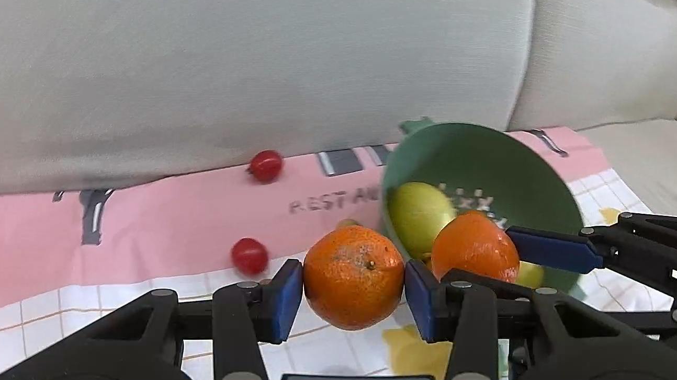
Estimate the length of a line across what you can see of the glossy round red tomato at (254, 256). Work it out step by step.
True size ≈ 2.9 cm
Edge pixels: (230, 256), (268, 256)
Size in the image = 268 - 230 = 38 px
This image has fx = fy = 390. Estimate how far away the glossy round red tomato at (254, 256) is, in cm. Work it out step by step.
Depth = focal length × true size / size in the image = 390 × 2.9 / 38 = 29.8 cm
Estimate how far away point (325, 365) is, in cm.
25.4
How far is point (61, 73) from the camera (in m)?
0.249
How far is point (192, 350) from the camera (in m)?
0.236
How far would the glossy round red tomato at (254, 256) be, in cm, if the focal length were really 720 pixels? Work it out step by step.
Depth = focal length × true size / size in the image = 720 × 2.9 / 38 = 54.9 cm
